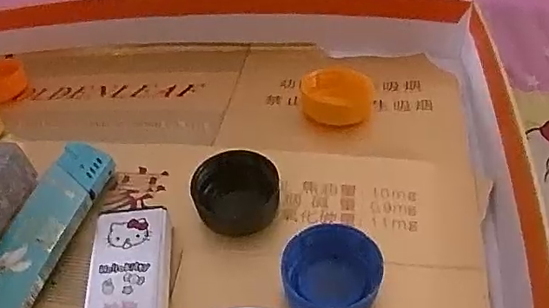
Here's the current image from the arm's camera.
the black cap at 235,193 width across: 3cm
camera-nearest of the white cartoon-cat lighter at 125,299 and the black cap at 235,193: the white cartoon-cat lighter
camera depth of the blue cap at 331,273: 17cm
